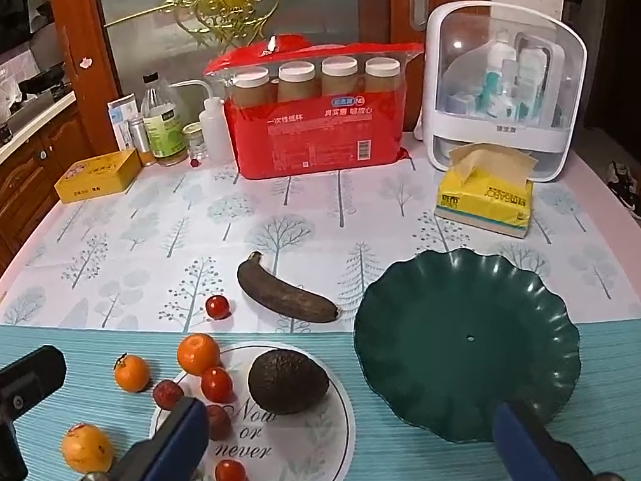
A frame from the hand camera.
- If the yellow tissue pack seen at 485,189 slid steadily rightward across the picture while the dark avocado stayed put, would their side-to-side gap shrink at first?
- no
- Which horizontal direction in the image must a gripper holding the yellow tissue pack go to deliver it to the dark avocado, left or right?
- left
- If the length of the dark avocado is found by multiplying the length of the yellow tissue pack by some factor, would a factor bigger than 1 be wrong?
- yes
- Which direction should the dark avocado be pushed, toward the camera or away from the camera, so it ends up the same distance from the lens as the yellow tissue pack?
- away from the camera
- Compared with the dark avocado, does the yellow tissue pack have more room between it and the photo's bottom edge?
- yes
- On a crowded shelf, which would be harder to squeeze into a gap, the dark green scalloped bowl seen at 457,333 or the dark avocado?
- the dark green scalloped bowl
